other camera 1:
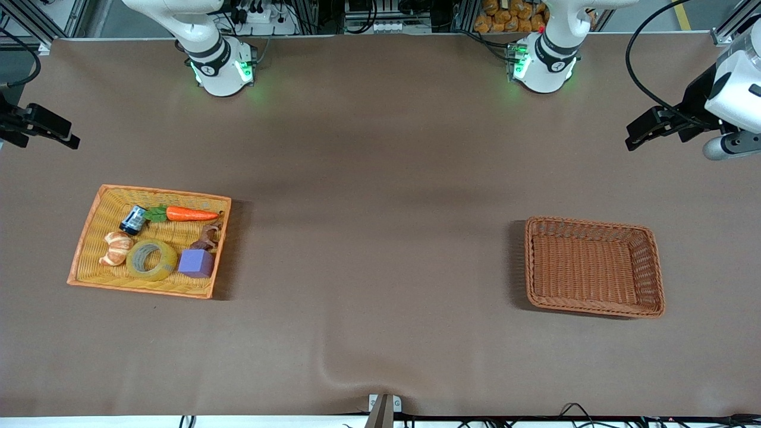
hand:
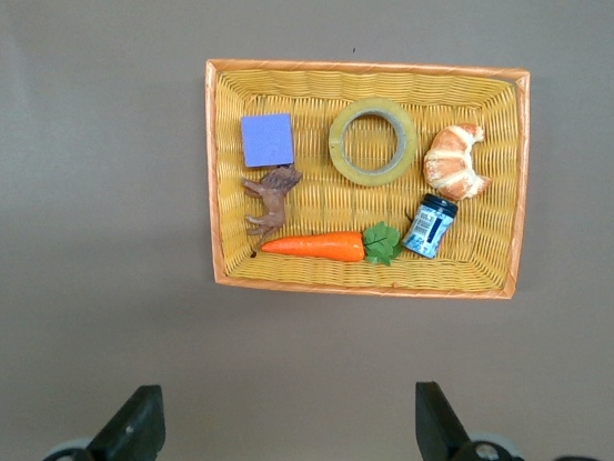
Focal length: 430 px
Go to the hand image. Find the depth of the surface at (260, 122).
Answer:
52.6cm.
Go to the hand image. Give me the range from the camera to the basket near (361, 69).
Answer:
51.3cm.
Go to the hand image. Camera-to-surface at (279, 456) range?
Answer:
67.0cm.
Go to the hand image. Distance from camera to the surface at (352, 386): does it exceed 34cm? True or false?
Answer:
True.
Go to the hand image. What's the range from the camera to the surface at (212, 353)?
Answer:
65.1cm.
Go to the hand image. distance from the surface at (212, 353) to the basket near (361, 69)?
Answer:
45.3cm.
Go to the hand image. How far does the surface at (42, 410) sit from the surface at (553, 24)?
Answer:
93.5cm.
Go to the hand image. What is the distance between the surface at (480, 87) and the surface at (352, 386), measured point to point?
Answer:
45.3cm.
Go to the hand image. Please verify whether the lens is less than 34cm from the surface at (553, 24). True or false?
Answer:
False.
